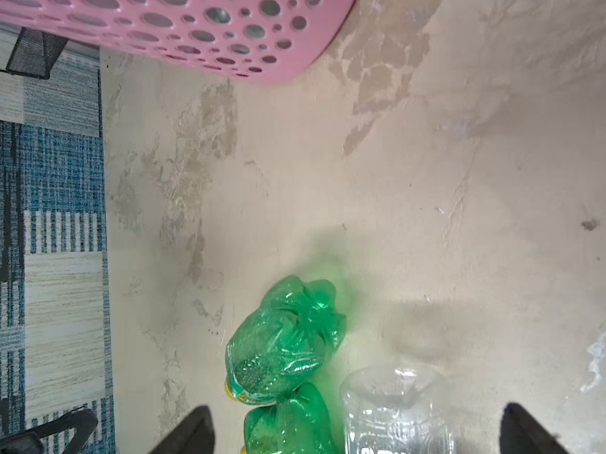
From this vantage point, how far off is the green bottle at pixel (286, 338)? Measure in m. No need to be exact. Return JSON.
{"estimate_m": 0.21}
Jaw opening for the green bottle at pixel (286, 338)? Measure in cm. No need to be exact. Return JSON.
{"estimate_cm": 6}
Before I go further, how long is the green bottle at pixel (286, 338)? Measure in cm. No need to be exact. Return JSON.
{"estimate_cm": 11}
